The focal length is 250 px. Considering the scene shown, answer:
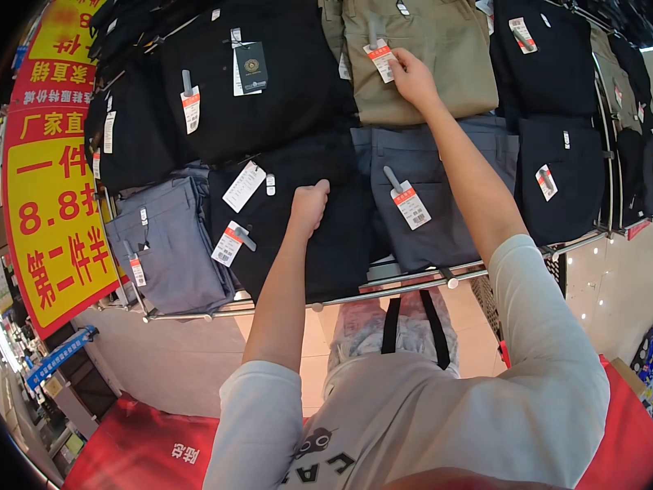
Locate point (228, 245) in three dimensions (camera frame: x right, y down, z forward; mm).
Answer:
(-207, 1, 503)

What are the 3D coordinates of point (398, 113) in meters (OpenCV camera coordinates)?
(0.135, -0.253, 0.419)

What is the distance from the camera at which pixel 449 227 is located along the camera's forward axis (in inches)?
18.06

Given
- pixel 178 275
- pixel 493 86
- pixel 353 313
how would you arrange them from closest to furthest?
pixel 493 86, pixel 178 275, pixel 353 313

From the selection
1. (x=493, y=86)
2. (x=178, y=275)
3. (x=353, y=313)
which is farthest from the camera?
(x=353, y=313)

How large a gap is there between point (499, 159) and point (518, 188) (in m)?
0.09

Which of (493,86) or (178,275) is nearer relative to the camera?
(493,86)

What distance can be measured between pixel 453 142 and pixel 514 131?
9.52 inches

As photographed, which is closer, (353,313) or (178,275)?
(178,275)

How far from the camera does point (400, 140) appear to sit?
0.45 meters

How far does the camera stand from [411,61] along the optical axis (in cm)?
33.4

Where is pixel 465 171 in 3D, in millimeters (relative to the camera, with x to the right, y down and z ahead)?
(194, -104, 304)

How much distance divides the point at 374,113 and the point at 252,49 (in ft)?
0.87

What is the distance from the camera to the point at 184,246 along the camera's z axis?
20.35 inches

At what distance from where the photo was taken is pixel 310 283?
50.4cm

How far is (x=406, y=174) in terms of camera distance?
1.496ft

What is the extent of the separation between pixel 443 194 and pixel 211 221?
48.5 cm

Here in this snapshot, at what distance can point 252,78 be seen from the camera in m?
0.36

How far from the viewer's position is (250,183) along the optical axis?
0.49m

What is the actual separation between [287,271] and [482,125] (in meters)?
0.50

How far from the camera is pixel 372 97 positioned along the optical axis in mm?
429

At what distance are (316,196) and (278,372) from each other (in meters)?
0.30
